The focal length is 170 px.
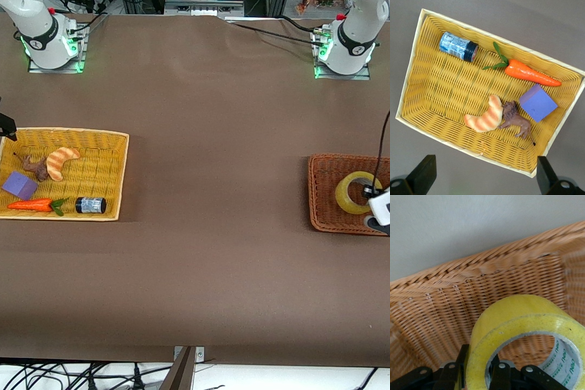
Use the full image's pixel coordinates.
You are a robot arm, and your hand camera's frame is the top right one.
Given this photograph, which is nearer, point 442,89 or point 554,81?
point 554,81

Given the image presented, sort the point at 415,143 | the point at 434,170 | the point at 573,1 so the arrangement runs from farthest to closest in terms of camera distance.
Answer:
the point at 415,143
the point at 573,1
the point at 434,170

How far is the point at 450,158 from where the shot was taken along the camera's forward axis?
0.53m

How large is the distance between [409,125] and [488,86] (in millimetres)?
225

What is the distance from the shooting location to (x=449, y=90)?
0.47m

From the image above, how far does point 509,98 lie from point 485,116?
79mm

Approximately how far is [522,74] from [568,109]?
13.2 cm

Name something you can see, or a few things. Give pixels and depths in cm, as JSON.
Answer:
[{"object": "yellow basket", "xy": [414, 69], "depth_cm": 42.1}]

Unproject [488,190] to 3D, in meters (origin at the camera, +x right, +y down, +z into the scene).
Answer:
(0.005, 0.292, 0.538)

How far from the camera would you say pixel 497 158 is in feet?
1.45

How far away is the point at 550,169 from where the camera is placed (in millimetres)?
120

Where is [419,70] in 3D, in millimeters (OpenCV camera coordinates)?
(-167, -67, 437)

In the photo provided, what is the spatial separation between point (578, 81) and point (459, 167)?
16.39 inches

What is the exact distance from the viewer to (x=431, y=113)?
49.4 centimetres

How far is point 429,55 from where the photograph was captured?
436 mm

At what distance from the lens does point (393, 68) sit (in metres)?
0.48

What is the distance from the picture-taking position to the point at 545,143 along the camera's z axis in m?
0.41

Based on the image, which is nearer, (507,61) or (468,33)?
(468,33)
